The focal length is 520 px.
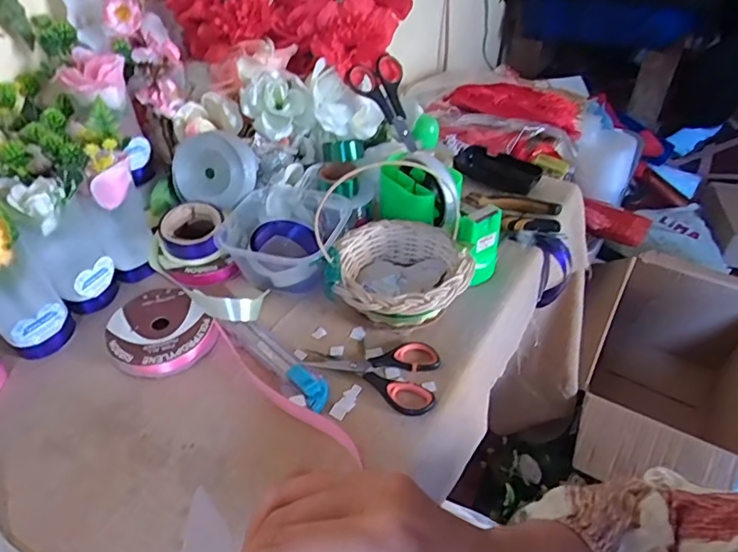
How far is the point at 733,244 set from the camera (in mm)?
1344

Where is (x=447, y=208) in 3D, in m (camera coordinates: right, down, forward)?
(0.078, -0.067, 0.522)

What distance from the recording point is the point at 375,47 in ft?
1.893

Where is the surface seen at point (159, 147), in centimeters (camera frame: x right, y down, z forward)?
(-24.9, -15.2, 62.2)

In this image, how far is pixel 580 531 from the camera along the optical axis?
0.935ft

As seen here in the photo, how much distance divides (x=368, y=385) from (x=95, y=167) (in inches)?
12.25

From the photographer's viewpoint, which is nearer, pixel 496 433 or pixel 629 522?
pixel 629 522

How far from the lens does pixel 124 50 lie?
540 millimetres

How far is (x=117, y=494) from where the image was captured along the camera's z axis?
0.375 meters

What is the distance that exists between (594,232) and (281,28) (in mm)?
694

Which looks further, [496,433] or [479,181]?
[496,433]

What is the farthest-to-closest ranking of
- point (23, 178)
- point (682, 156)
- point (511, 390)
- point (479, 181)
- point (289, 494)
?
point (682, 156) → point (511, 390) → point (479, 181) → point (23, 178) → point (289, 494)

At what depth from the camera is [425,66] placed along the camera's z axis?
1.599 meters

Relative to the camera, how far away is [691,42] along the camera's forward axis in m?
1.484

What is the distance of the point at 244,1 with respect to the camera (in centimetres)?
56.7

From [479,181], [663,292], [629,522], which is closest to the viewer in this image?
[629,522]

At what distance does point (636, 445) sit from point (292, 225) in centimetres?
55.8

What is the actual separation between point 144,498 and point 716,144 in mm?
2057

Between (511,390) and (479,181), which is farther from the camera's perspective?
(511,390)

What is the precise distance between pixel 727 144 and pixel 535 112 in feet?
3.872

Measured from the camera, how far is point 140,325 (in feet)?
1.574

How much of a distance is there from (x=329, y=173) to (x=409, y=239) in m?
0.128

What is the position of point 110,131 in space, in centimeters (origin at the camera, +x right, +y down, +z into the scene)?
(-24.6, -13.7, 49.9)
